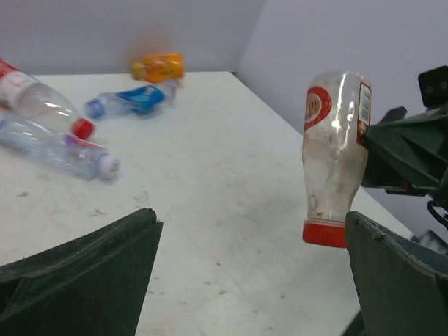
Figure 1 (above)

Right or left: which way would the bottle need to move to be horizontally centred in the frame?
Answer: Left.
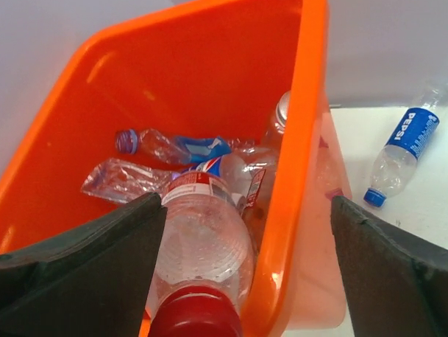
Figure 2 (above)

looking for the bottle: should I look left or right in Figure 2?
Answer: Right.
